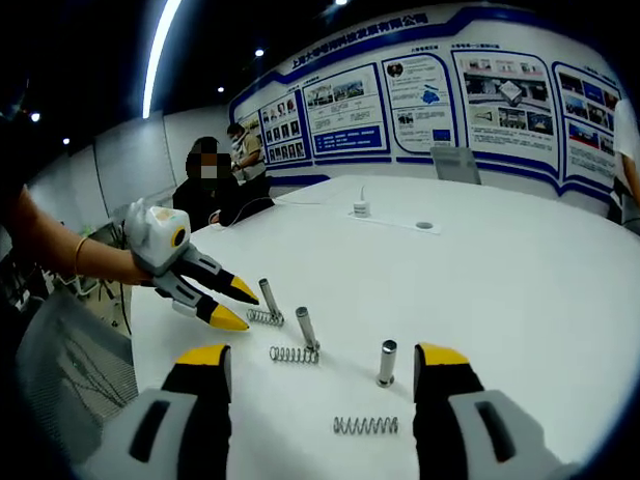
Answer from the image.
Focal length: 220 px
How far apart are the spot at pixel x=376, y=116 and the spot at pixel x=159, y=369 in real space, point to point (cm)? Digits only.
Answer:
257.0
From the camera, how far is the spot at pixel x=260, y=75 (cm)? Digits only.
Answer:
292.6
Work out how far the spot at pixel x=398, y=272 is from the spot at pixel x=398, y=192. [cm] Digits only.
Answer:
53.0
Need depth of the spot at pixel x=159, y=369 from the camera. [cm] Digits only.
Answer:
18.7
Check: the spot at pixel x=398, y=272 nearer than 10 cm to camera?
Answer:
no
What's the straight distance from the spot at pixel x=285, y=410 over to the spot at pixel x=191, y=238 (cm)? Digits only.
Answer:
67.7
